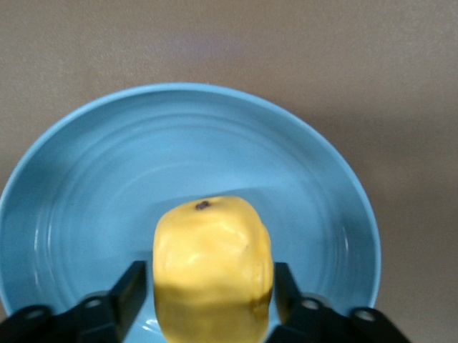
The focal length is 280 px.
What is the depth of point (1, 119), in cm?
15.0
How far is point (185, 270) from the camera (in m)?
0.12
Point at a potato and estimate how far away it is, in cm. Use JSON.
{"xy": [212, 268], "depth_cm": 11.5}
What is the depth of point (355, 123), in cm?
14.8
